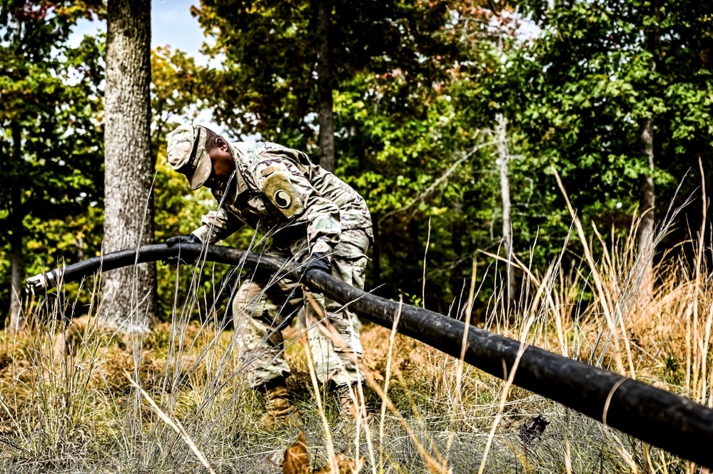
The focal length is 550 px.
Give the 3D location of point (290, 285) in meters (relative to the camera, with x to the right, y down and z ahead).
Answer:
(-0.40, 0.29, 3.29)

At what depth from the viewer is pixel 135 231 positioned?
5.57 meters

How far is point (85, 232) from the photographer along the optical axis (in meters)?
15.2

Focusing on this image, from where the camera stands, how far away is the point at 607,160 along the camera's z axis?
31.9 ft

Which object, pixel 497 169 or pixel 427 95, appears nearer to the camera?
pixel 427 95

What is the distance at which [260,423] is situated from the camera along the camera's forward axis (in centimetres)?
271

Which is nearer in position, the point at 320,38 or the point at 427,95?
the point at 320,38

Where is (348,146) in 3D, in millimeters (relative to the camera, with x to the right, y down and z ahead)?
(-217, -2501, 15125)

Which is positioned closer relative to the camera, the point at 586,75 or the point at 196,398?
the point at 196,398

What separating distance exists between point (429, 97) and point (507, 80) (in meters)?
2.43

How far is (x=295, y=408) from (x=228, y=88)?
9.44 metres

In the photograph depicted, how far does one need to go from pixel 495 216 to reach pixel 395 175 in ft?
16.7

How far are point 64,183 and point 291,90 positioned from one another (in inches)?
244

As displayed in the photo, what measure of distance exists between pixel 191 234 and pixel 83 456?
1.65 metres

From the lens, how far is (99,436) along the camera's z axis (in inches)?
91.9

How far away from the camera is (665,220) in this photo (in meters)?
1.98

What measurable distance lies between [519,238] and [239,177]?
53.3 feet

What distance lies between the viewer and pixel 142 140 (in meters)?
5.70

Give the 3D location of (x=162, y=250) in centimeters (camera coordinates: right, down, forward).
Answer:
(-116, 8, 327)

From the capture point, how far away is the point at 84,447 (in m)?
2.08

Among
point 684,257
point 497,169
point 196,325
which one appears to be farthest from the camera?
point 497,169

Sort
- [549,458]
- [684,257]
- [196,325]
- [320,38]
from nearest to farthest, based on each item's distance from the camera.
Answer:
[549,458] < [684,257] < [196,325] < [320,38]

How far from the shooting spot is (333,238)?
2.81 m
